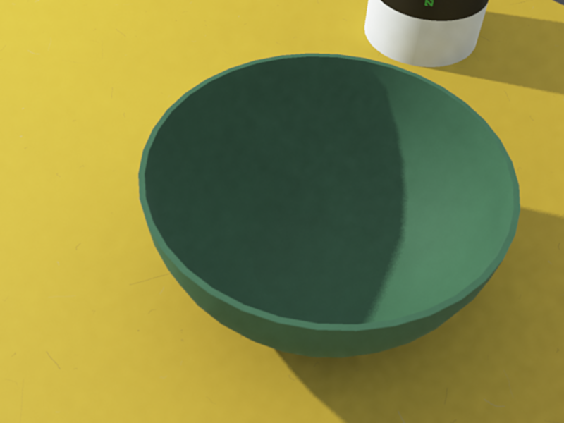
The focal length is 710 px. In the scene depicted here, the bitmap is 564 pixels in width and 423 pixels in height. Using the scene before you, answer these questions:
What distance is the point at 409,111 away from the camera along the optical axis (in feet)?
1.334

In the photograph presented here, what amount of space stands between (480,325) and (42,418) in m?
0.229

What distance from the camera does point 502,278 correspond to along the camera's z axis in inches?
15.86

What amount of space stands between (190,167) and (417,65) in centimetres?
22.2

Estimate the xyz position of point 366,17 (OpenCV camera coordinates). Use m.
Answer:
(0.066, -0.150, 0.548)

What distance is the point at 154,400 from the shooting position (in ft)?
1.138

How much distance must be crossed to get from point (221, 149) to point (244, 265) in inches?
2.71

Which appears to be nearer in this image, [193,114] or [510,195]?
[510,195]

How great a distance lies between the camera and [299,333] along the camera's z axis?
0.951ft

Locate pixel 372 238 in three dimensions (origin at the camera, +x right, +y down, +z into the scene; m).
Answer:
(0.053, 0.016, 0.414)

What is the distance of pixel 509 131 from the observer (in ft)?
1.592

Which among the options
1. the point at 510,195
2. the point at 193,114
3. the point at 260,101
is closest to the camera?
the point at 510,195

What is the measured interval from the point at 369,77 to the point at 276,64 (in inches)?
2.14

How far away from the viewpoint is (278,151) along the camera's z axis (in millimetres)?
427

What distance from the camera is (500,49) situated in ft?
1.795

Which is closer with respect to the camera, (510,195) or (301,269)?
(510,195)

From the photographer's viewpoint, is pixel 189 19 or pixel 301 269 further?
pixel 189 19

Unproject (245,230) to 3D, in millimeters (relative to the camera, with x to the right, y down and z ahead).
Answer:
(-21, 11, 411)

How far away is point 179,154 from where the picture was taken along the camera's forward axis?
383 millimetres

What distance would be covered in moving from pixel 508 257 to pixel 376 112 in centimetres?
11.5

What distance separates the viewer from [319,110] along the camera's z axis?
0.423m

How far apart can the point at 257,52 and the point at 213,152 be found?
6.17 inches

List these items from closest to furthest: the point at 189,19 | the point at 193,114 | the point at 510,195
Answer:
the point at 510,195 → the point at 193,114 → the point at 189,19
